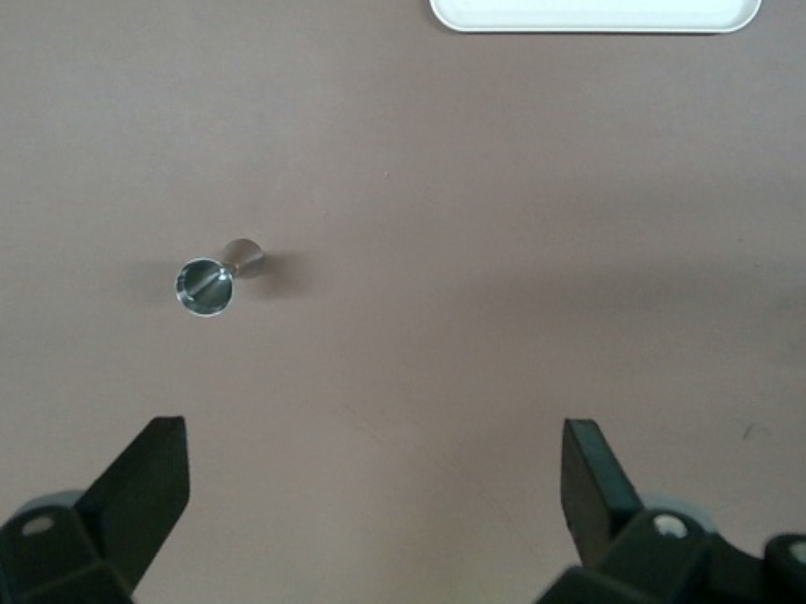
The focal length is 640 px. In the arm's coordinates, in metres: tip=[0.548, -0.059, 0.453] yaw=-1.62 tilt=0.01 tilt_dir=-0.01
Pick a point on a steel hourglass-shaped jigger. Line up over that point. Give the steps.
Steel hourglass-shaped jigger: at (206, 278)
Where the gripper would land: (405, 243)
Gap right in the image: about -0.162 m
Gap up in the image: about -0.014 m
Image right, in the arm's axes = (cos(yaw), sin(yaw)) = (cos(-1.62), sin(-1.62)) = (-0.049, -0.999)
Image up, in the arm's axes = (-sin(yaw), cos(yaw)) = (0.999, -0.049)
Move = gap right * image right + gap up * image up = -0.162 * (-0.049, -0.999) + (-0.014) * (0.999, -0.049) = (-0.006, 0.163) m
Goal = tip + move = (0.548, -0.059) + (-0.006, 0.163) = (0.542, 0.104) m
Length of the move = sqrt((-0.006)^2 + 0.163^2) = 0.163 m
Lined up to begin with (within 0.02 m)? 0.163 >= 0.02, so no
